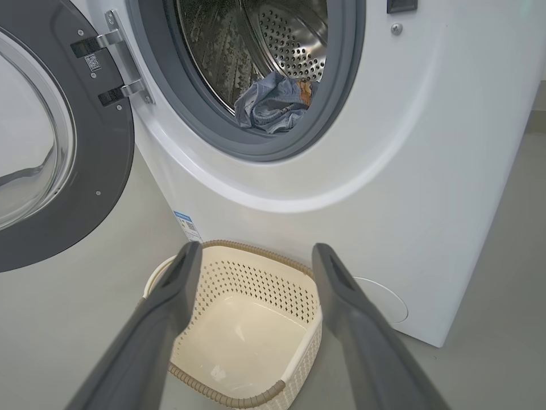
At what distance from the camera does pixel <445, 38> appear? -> 19.4 cm
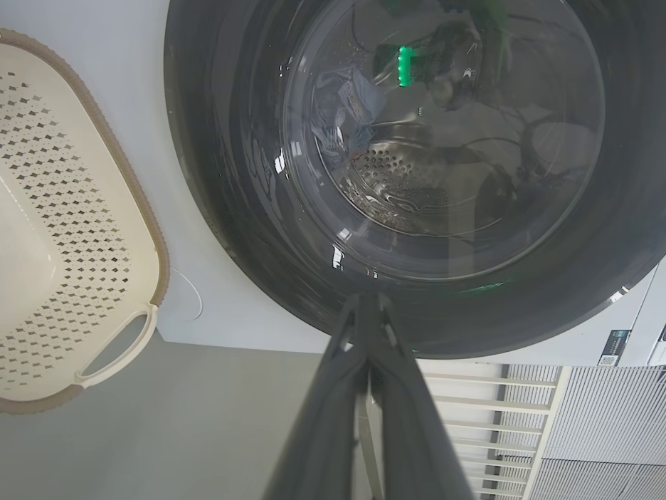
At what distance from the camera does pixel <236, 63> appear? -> 28.5 cm
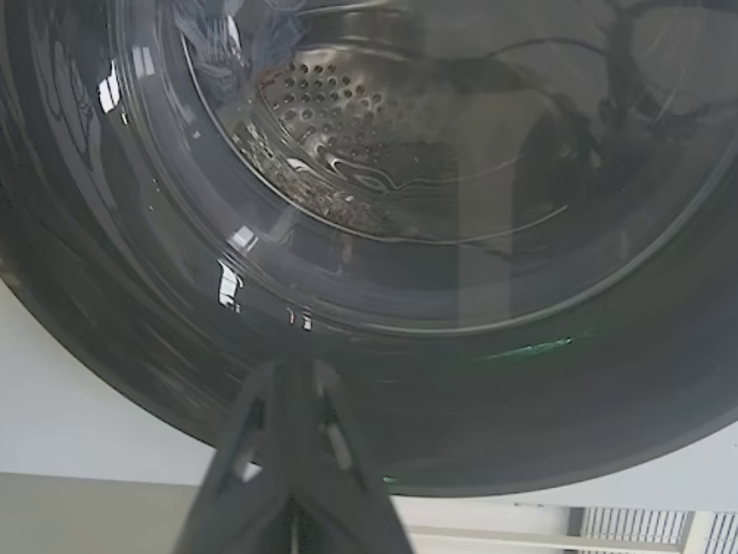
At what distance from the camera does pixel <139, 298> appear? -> 35.7 cm
